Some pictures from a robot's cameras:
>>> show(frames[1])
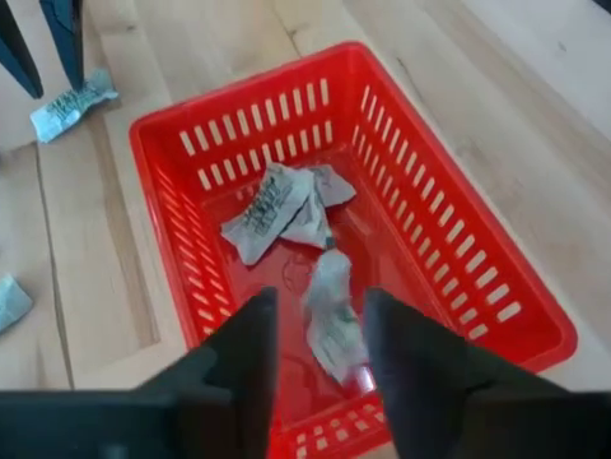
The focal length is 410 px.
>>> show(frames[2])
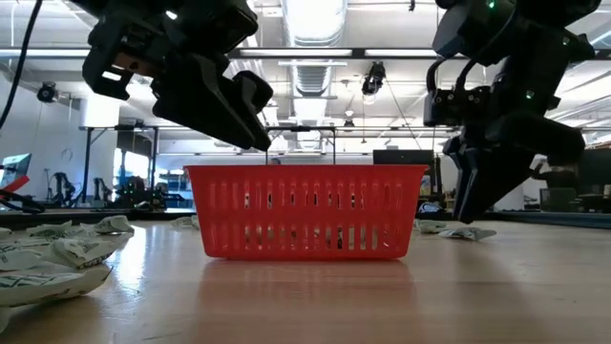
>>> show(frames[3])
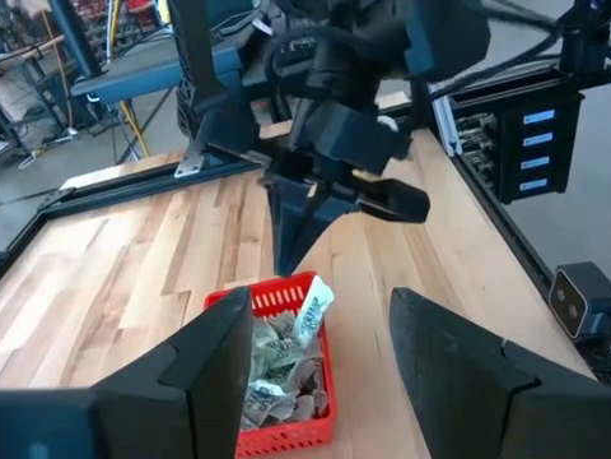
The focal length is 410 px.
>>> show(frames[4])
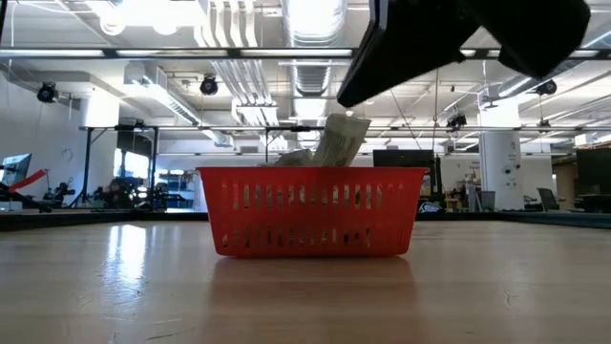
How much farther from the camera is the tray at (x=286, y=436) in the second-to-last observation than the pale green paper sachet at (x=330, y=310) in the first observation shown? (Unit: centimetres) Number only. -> 10.5
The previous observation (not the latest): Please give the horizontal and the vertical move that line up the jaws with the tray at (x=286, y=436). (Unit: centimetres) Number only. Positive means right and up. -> (-0.9, -17.5)
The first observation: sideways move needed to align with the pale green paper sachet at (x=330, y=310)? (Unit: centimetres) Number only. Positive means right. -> 1.0
